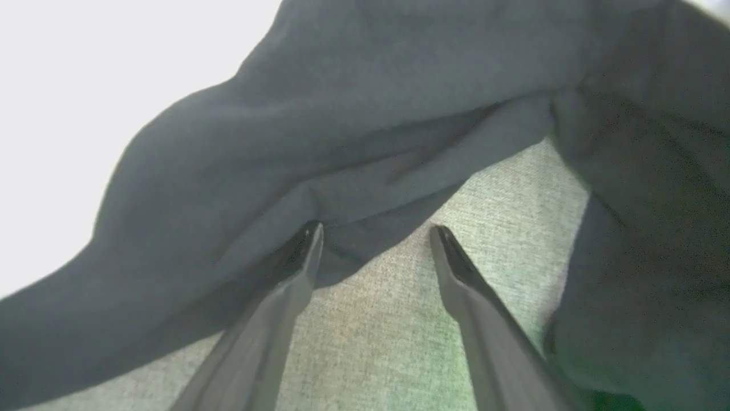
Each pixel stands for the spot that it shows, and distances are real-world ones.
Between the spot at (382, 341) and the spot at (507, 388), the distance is 5.9 centimetres.
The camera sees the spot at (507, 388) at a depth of 5.6 centimetres.
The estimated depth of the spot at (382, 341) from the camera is 10.8 centimetres.
